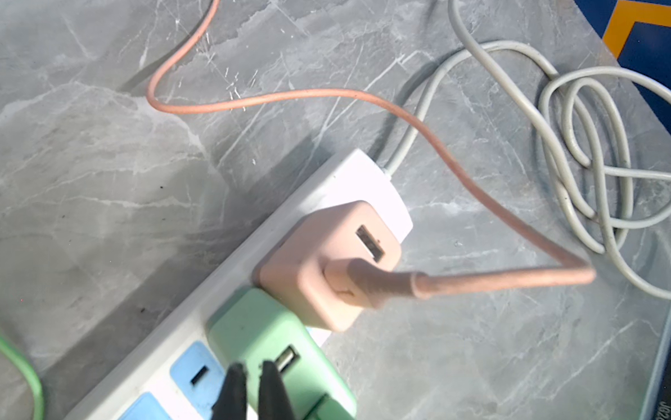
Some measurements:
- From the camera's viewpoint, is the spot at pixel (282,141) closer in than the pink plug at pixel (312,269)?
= No.
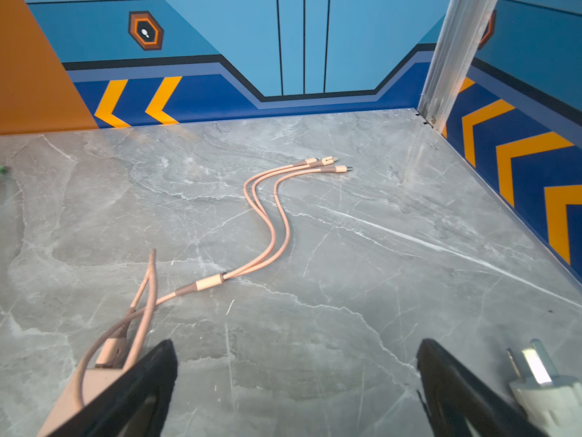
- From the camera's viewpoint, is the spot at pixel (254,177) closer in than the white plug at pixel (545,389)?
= No.
